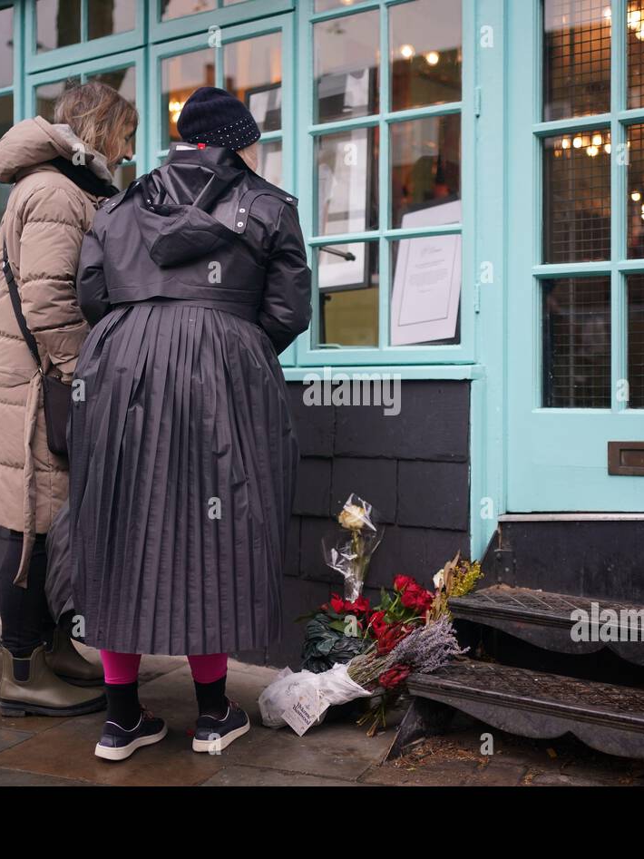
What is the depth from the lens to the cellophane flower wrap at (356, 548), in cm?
360.7
